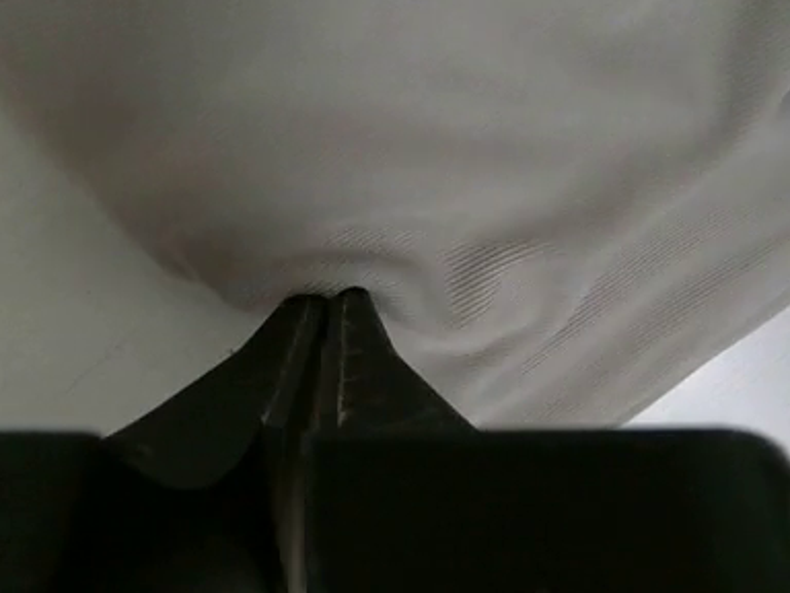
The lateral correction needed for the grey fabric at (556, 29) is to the right.
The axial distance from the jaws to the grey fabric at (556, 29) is 1.2 in.
